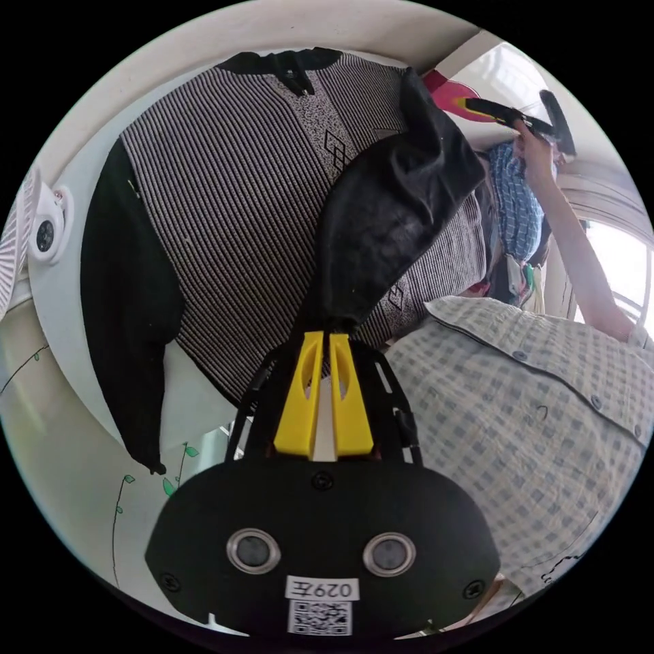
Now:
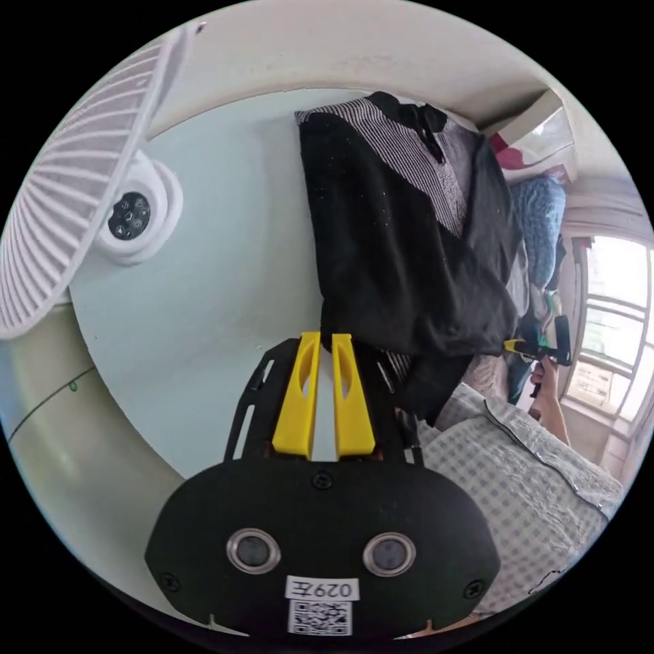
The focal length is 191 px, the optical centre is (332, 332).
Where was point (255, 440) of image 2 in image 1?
on the gripper
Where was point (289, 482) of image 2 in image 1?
on the gripper
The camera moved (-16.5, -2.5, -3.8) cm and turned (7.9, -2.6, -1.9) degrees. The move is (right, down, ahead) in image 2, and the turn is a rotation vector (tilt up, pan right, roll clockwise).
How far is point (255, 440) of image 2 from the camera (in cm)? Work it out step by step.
In image 1: it moves with the camera, so can't triangulate
Depth ≈ 6.0 cm
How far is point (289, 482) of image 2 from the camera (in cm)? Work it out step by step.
In image 1: it moves with the camera, so can't triangulate
Depth ≈ 4.4 cm
